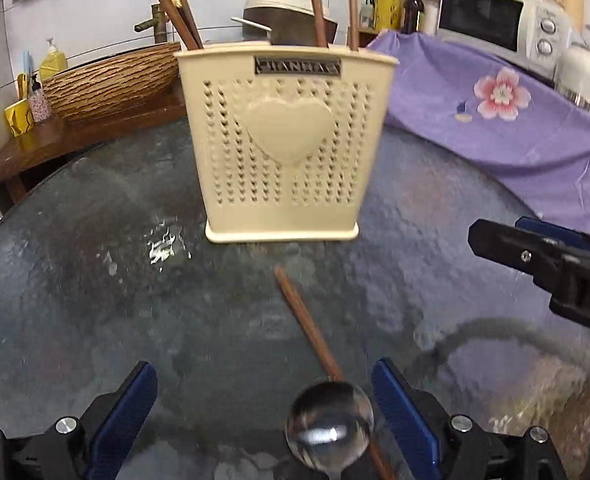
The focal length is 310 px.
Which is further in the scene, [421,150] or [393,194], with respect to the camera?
[421,150]

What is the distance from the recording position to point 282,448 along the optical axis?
13.3 centimetres

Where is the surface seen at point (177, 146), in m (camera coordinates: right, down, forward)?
(-0.172, -0.145, 0.417)

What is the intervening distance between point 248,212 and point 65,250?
189 mm

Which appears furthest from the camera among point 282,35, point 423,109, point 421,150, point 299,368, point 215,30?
point 215,30

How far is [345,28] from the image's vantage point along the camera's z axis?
1051 mm

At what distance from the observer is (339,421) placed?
0.419 ft

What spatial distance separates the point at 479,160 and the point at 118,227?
687 millimetres

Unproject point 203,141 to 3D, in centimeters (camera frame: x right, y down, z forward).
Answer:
(-6.0, -6.8, 19.3)

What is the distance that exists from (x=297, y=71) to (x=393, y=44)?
37.87 inches

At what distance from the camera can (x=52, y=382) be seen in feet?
0.454

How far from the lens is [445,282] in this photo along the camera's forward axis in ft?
0.777

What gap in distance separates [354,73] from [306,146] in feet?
0.201

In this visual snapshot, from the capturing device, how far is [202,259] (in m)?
0.237

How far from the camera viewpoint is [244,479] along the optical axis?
117 mm

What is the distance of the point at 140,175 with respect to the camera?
1.142 ft

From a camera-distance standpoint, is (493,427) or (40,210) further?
(40,210)

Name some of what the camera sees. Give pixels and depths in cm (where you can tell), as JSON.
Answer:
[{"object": "woven basin", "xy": [108, 82], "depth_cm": 50.5}, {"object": "metal spoon", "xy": [330, 430], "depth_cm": 12.5}, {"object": "cream perforated utensil holder", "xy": [284, 143], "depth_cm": 20.0}, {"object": "round glass table", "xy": [67, 301]}, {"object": "microwave", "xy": [504, 23]}, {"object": "brown chopstick", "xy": [316, 337], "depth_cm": 18.9}]
